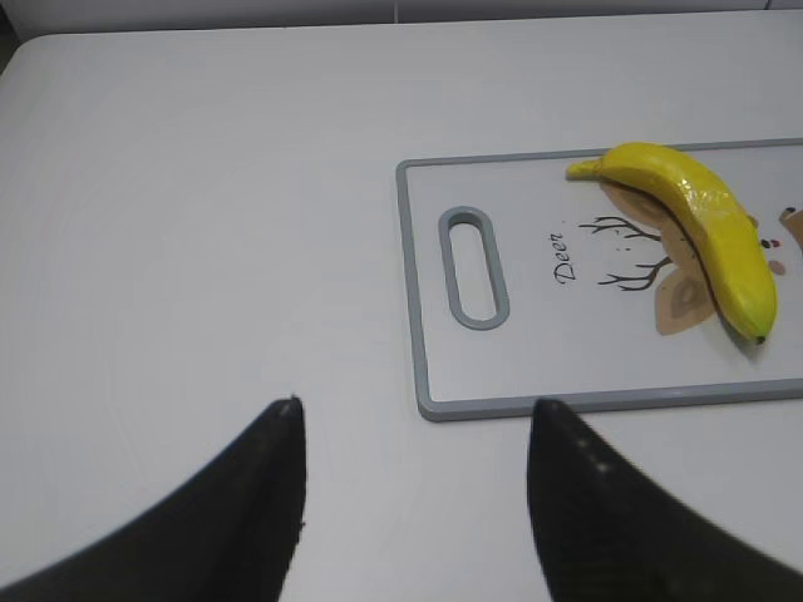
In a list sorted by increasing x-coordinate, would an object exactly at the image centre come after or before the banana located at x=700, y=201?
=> before
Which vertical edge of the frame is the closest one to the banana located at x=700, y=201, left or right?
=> right
